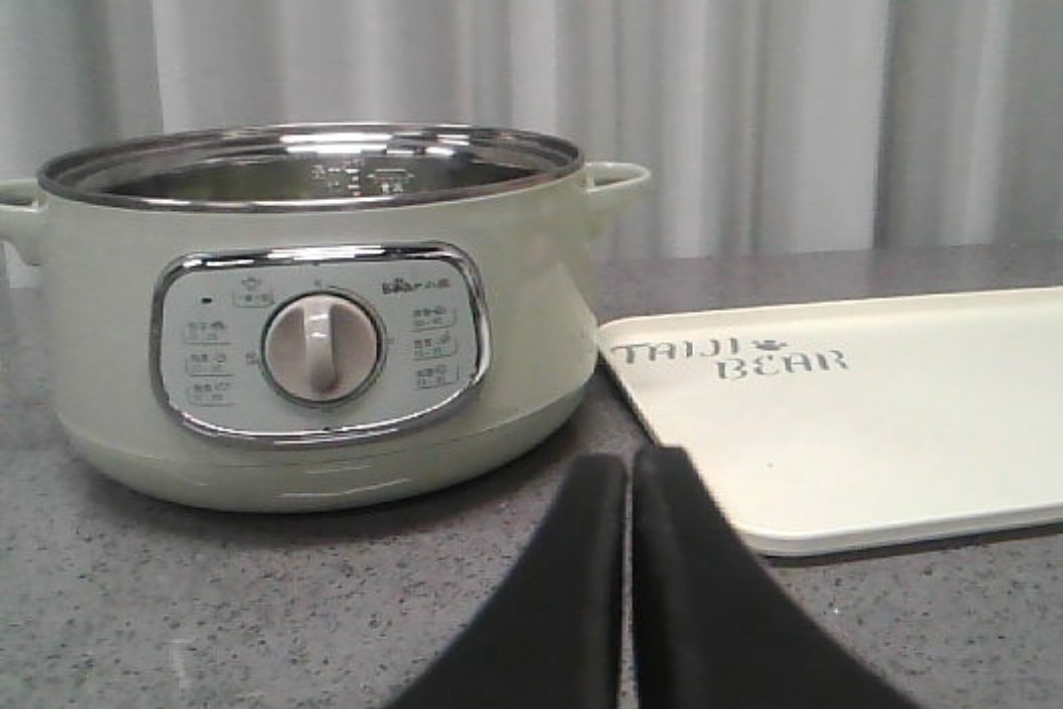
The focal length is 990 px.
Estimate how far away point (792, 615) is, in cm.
8.0
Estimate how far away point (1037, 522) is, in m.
0.397
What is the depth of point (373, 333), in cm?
35.9
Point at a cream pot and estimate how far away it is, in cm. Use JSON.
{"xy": [307, 317], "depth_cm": 34.9}
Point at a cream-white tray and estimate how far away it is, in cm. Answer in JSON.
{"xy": [878, 419], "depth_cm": 49.1}
